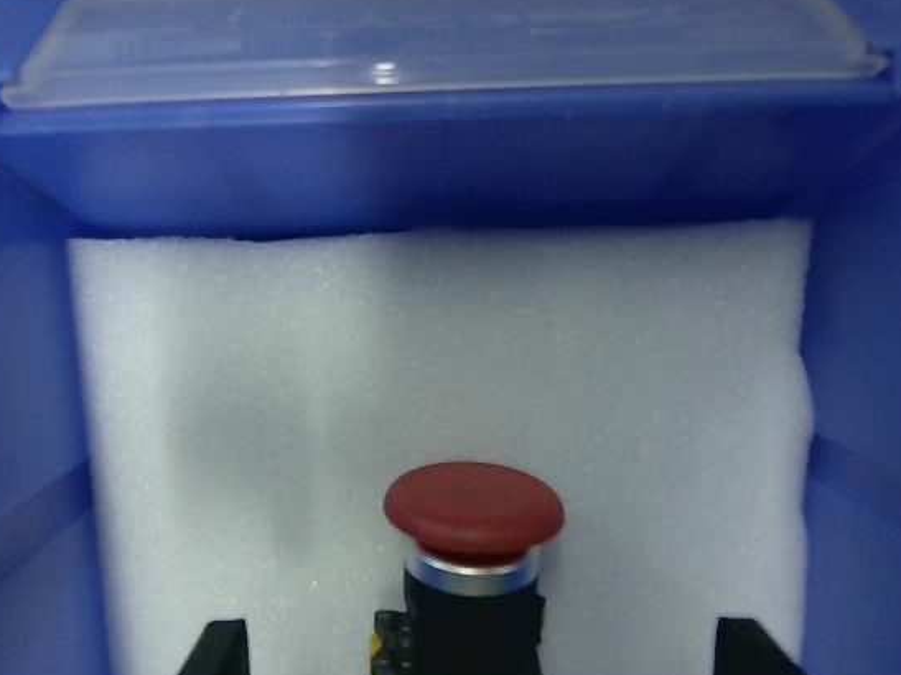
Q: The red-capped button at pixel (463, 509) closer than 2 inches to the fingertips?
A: yes
